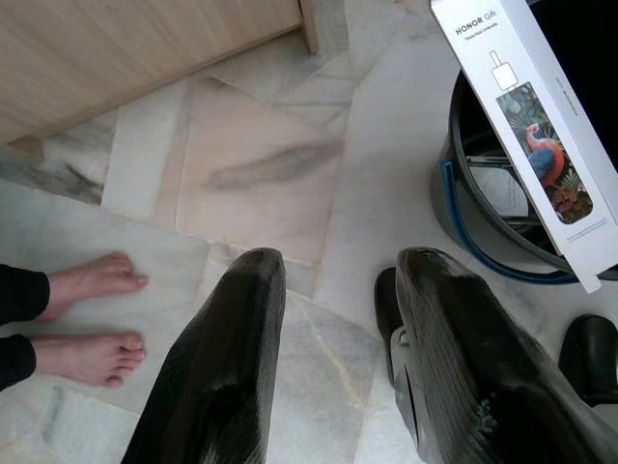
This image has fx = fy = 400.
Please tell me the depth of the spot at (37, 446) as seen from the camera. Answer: In camera coordinates, the spot at (37, 446) has a depth of 684 mm.
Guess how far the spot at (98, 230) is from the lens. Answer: From the lens, the spot at (98, 230) is about 718 mm away.
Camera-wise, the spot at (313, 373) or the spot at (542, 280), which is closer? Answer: Of the spot at (313, 373) and the spot at (542, 280), the one in front from the camera's view is the spot at (542, 280).
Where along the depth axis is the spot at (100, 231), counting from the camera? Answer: The spot at (100, 231) has a depth from the camera of 717 mm.
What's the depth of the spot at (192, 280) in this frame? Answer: Along the camera's viewing axis, the spot at (192, 280) is 682 mm out.
